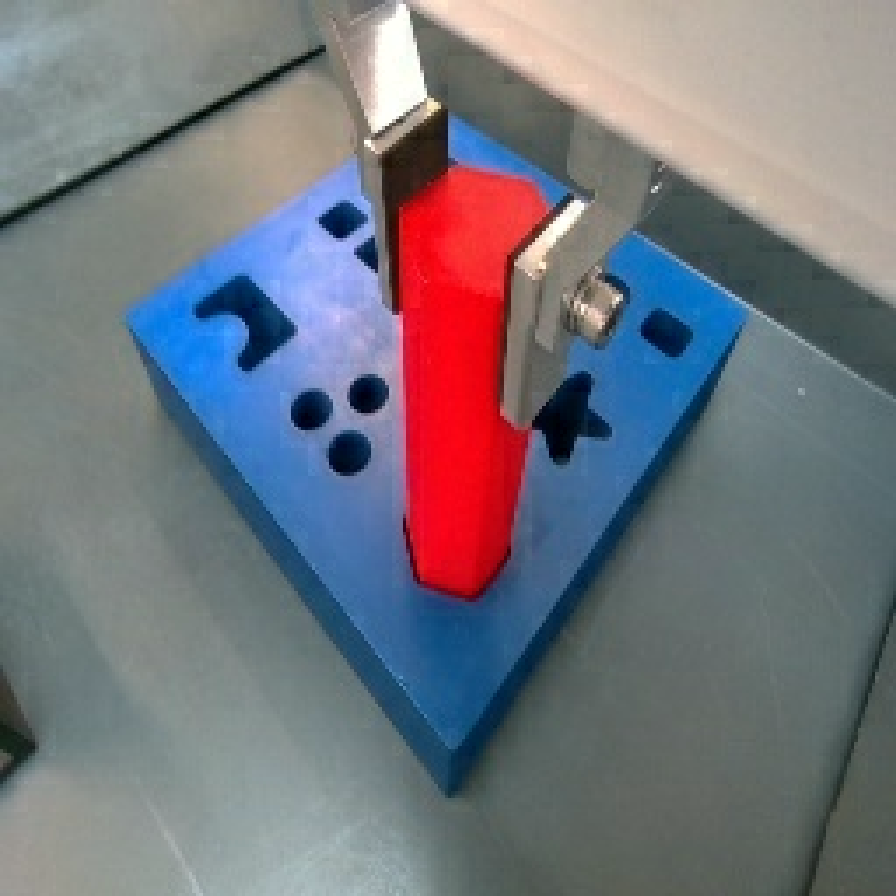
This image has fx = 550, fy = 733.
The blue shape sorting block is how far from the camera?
roughly 26.1 cm

